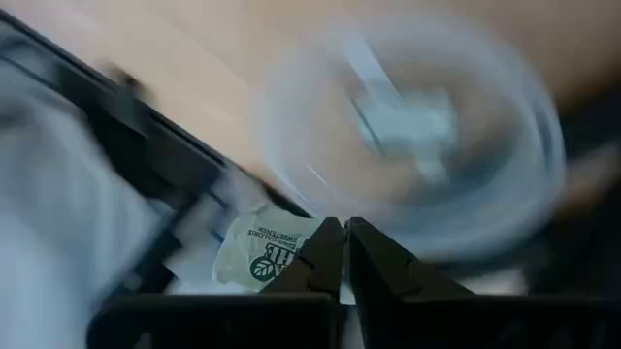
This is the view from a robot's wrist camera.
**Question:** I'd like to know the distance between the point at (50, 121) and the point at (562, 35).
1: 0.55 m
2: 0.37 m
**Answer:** 2: 0.37 m

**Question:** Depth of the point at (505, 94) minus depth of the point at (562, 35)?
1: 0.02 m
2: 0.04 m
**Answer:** 1: 0.02 m

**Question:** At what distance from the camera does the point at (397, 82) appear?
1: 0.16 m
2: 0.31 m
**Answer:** 1: 0.16 m

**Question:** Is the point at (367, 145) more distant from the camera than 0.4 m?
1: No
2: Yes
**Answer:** 1: No

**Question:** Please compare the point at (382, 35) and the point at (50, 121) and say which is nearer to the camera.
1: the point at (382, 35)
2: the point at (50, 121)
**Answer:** 1: the point at (382, 35)

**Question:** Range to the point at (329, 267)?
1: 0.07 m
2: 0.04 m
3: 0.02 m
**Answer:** 1: 0.07 m

